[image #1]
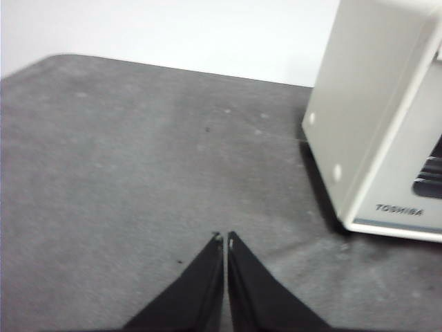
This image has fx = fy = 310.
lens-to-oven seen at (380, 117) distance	234 mm
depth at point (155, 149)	398 mm
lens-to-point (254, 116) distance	534 mm
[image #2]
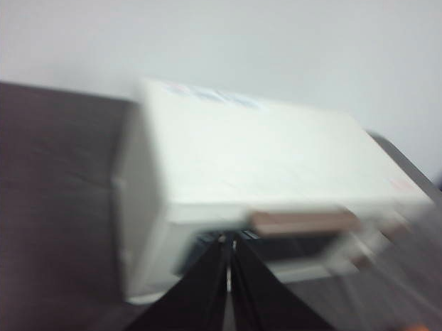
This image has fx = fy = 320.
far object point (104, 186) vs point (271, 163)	Point (104, 186)
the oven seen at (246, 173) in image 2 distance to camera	329 mm
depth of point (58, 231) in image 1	266 mm
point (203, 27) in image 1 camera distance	655 mm
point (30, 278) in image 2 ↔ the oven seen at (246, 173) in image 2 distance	283 mm
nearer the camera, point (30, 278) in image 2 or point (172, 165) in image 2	Point (172, 165) in image 2
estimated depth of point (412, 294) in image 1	260 mm
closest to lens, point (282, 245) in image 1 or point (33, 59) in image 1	Point (282, 245) in image 1
